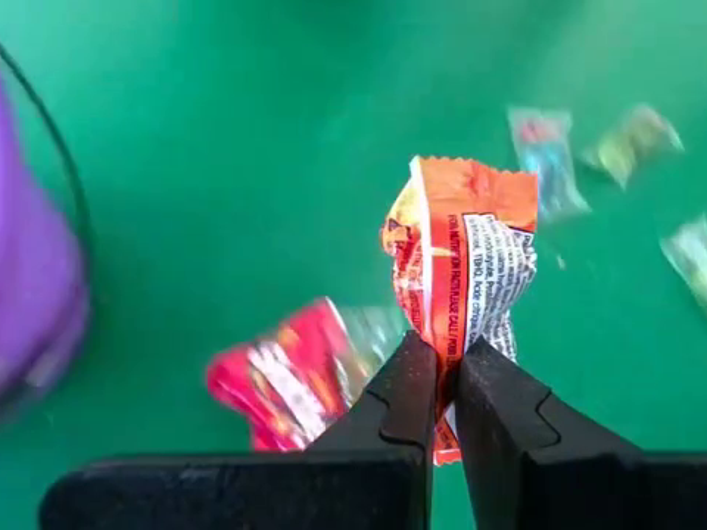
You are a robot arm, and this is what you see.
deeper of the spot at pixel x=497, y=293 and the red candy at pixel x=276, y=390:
red candy at pixel x=276, y=390
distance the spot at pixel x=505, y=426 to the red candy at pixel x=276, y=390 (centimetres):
16.6
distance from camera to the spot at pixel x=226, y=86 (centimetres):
25.9
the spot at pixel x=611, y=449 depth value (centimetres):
5.4
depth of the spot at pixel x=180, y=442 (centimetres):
22.2
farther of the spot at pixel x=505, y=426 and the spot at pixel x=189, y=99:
spot at pixel x=189, y=99
